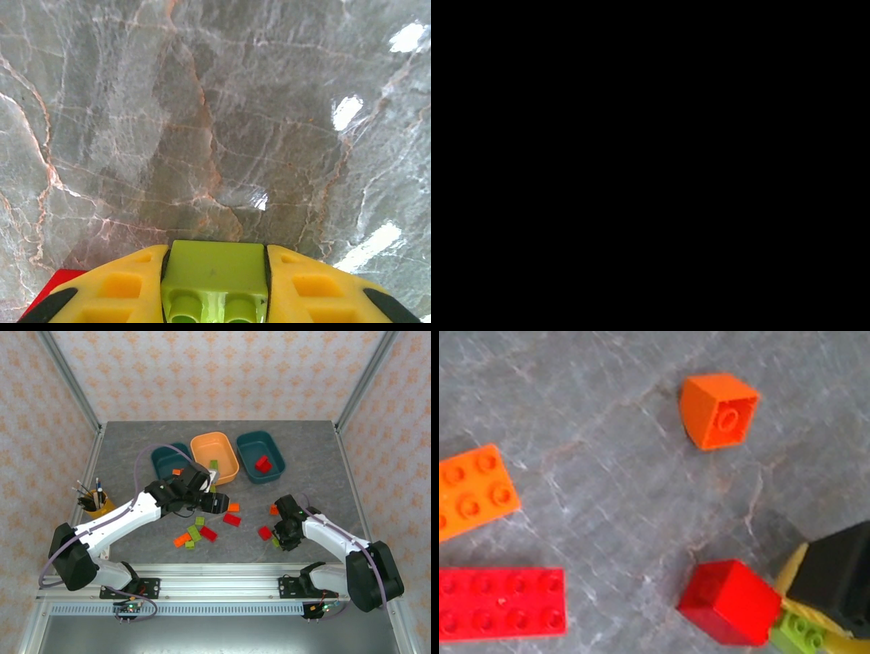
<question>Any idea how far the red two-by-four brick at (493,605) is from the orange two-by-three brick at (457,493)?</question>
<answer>51 mm.</answer>
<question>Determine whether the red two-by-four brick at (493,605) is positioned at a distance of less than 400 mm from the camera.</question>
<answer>Yes.</answer>
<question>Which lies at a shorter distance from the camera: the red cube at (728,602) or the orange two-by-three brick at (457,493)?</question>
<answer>The orange two-by-three brick.</answer>
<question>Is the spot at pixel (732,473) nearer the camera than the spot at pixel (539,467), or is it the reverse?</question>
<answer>The spot at pixel (539,467).</answer>
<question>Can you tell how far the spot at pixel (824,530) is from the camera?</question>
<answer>395 mm.</answer>
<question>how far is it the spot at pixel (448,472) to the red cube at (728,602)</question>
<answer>155 mm.</answer>
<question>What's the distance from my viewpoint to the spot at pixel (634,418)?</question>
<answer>326 mm.</answer>
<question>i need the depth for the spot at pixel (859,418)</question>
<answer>436 mm.</answer>
